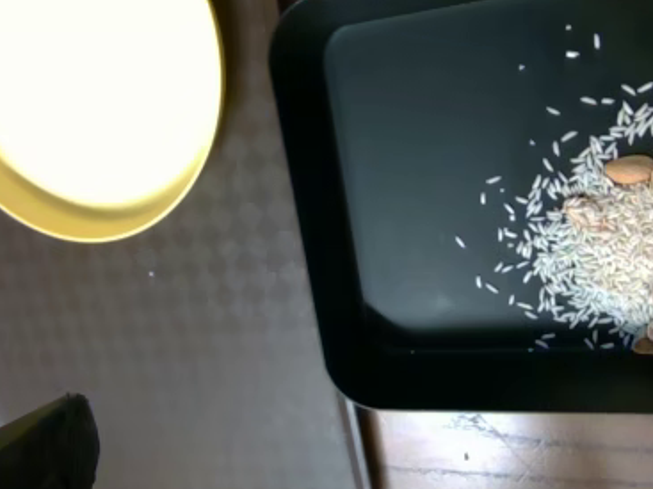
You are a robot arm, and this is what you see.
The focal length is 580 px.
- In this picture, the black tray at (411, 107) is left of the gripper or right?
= right
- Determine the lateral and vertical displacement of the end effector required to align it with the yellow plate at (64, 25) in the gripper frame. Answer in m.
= left 0.164 / up 0.047
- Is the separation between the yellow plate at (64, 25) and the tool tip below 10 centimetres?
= no
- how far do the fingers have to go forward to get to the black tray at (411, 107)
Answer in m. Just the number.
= 0.197
